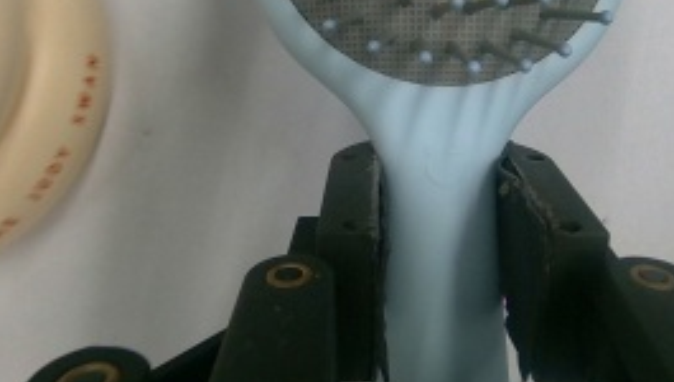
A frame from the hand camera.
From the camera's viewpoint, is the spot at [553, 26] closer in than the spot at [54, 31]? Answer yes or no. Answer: yes
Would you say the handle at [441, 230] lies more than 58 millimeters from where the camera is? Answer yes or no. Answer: yes
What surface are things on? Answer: They are on a plain, whitish-grey surface.
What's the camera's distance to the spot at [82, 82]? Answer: around 138 millimeters
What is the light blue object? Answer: It is a hairbrush with ball-tipped bristles.
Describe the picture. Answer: A black gripper has its jaws on either side of a light blue hairbrush's handle over a pale surface, with part of a rounded cream object with red lettering at the left.
